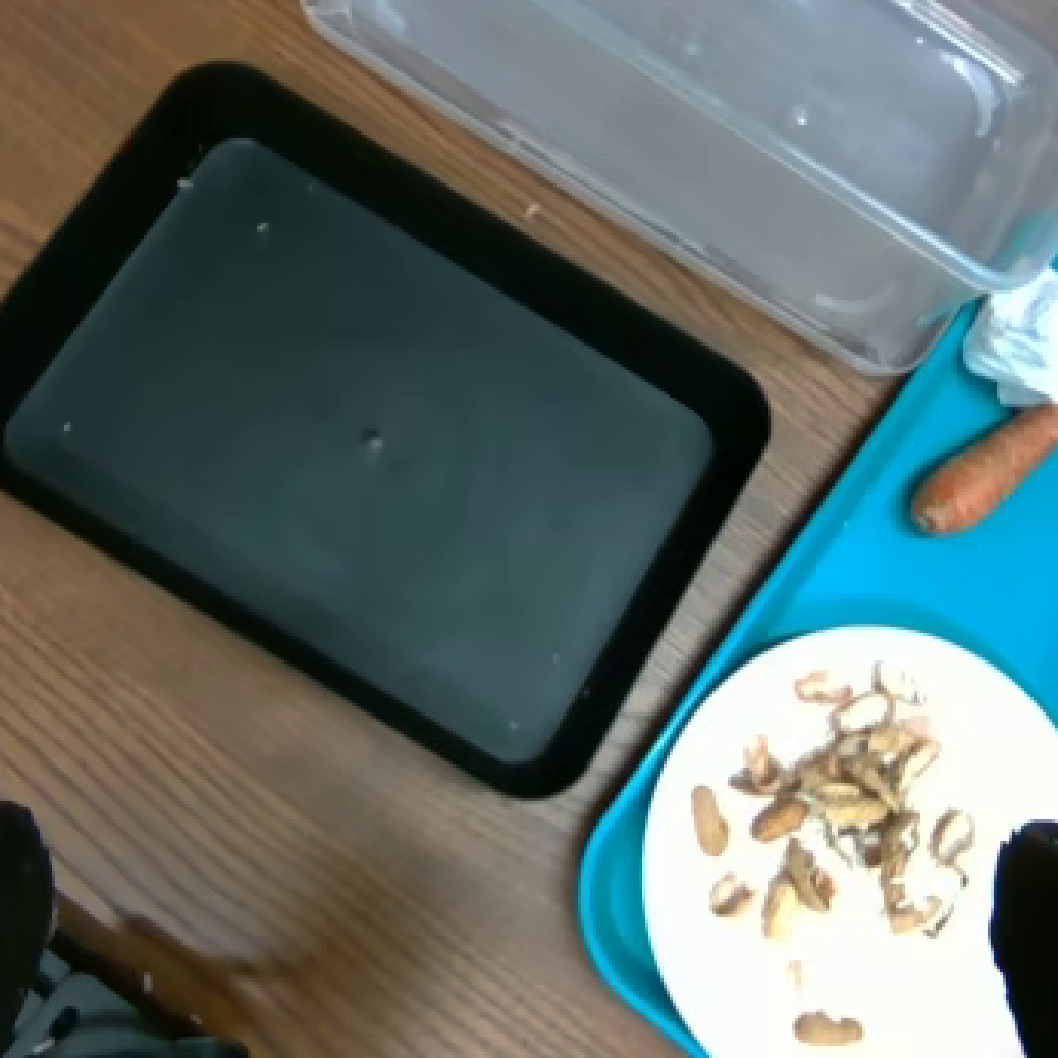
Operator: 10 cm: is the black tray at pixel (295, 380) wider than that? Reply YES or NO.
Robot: YES
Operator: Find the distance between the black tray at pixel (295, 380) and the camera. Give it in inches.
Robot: I'd estimate 15.7 in.
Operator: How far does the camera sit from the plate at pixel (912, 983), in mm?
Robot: Depth: 383 mm.
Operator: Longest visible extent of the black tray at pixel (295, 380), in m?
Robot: That's around 0.275 m.
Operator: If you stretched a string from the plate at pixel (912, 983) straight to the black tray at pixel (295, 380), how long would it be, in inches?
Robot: Roughly 13.3 in.
